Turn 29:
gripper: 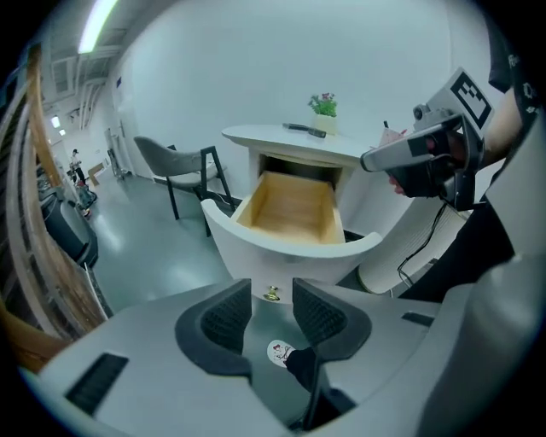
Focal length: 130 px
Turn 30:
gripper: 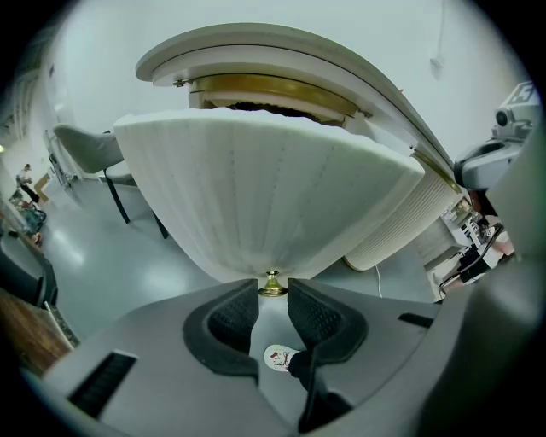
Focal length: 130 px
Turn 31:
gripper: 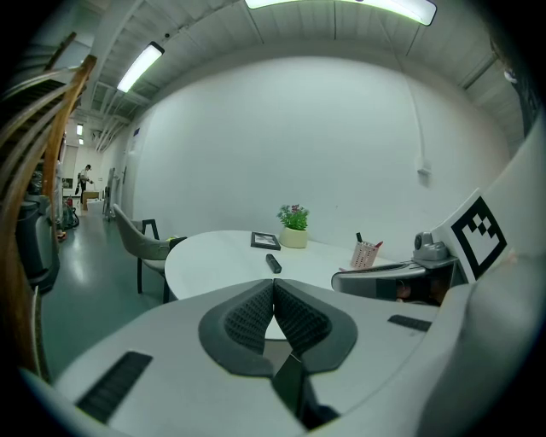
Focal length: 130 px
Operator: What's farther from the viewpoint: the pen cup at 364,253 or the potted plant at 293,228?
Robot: the potted plant
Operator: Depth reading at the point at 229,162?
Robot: ~91 cm
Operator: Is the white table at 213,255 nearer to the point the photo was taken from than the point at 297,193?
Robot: yep
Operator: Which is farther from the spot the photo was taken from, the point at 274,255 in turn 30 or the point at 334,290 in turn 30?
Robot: the point at 274,255 in turn 30
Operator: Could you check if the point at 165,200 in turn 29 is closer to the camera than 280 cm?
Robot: yep
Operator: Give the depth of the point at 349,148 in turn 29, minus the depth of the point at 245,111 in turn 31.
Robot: -58 cm
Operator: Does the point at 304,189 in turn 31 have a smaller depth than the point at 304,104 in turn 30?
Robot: nope
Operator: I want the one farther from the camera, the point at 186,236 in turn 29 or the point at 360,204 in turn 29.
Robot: the point at 186,236 in turn 29
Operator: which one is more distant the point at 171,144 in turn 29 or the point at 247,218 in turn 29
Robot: the point at 171,144 in turn 29
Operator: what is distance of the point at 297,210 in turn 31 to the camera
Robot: ~59 cm
